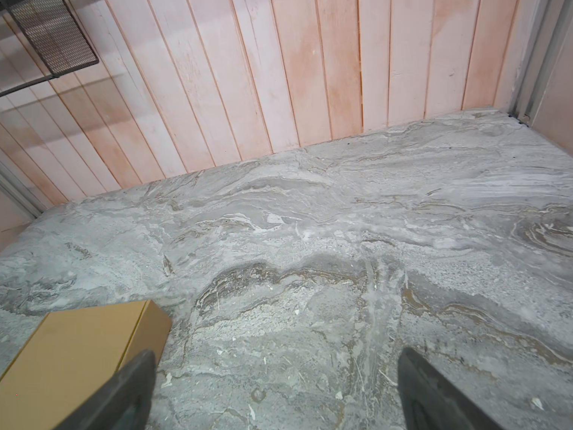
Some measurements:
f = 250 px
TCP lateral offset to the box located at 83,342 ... 214 mm to the left
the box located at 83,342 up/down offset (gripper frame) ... 147 mm down
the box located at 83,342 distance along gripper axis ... 126 mm
